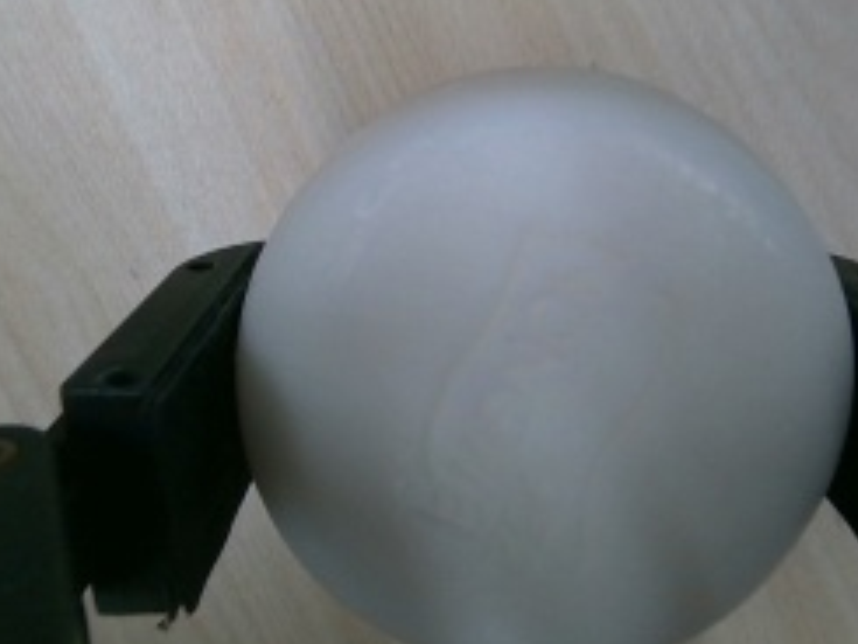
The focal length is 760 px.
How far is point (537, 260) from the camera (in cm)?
6.8
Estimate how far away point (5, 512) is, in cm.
5.7
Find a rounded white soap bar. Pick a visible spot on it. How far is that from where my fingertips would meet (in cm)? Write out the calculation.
Where the fingertips would meet: pixel (507, 278), depth ≈ 11.2 cm
Rounded white soap bar: pixel (544, 358), depth ≈ 6.8 cm
Ahead = object depth - fingertip depth = 6.8 - 11.2 = -4.4 cm
Right of the fingertips ≈ 0.0 cm
Down from the fingertips ≈ 0.5 cm
Straight-line distance = sqrt(ahead^2 + right^2 + down^2) = sqrt((-4.4)^2 + 0.0^2 + 0.5^2) = 4.4 cm
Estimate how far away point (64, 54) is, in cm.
14.0
